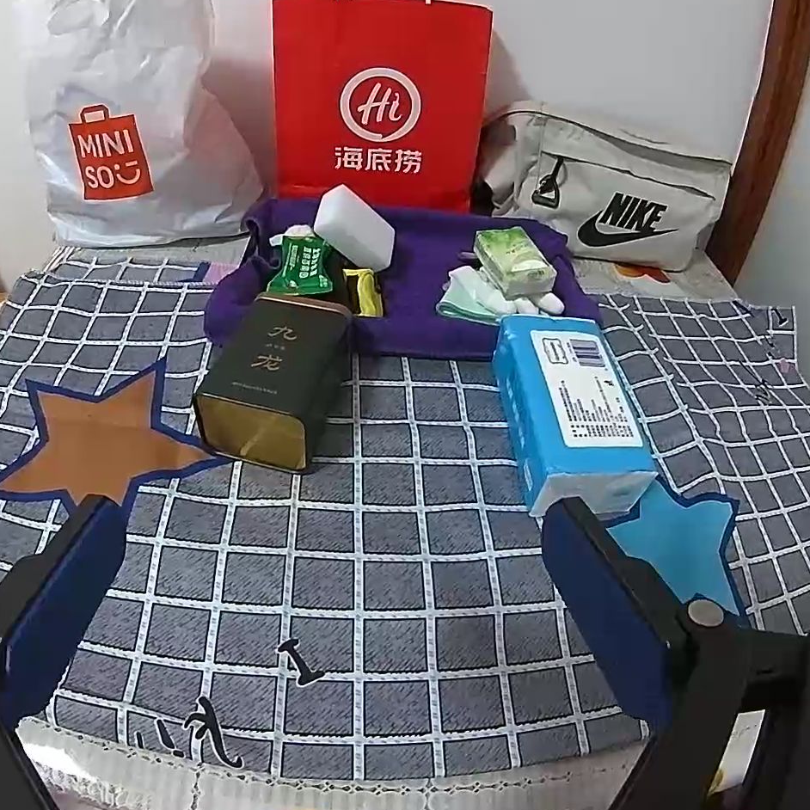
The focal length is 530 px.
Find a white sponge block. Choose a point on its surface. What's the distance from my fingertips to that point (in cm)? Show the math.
Where the fingertips would meet: pixel (332, 492), depth: about 13.1 cm
White sponge block: pixel (344, 220), depth: about 47.6 cm
Forward = object depth - fingertip depth = 47.6 - 13.1 = 34.5 cm
Right of the fingertips: about 1.0 cm
Down from the fingertips: about -15.8 cm
Straight-line distance = sqrt(forward^2 + right^2 + down^2) = sqrt(34.5^2 + 1.0^2 + (-15.8)^2) = 38.0 cm
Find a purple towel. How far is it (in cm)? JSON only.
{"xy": [430, 239], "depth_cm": 59.1}
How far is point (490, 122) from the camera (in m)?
0.58
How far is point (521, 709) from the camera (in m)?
0.24
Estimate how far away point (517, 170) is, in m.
0.57
